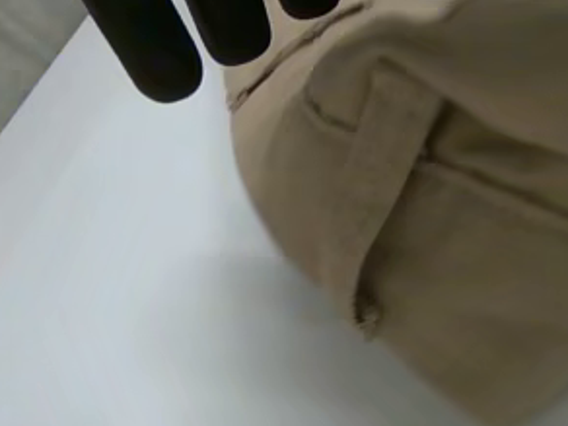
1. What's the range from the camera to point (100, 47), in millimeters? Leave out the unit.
495
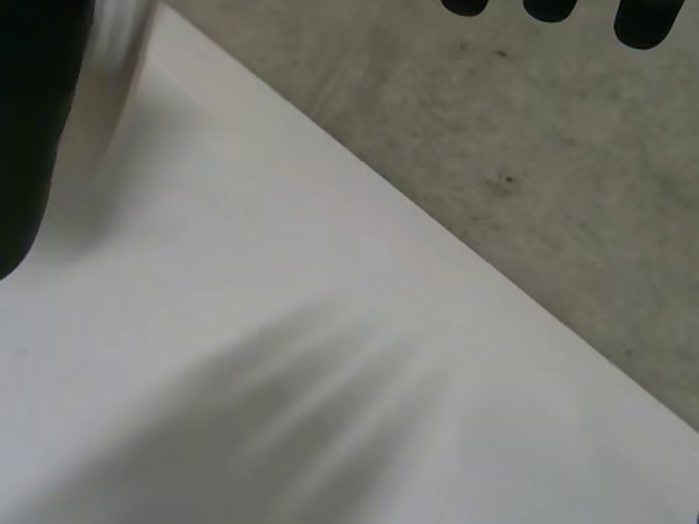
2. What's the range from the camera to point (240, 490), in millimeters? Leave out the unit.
249
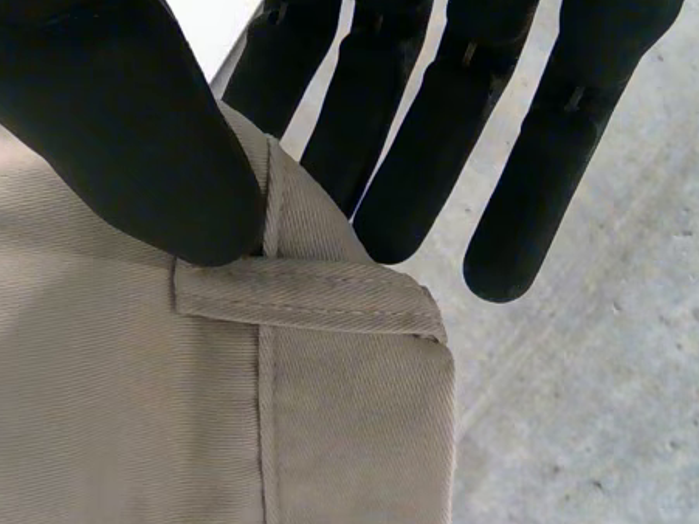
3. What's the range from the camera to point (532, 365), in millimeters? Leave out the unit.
637
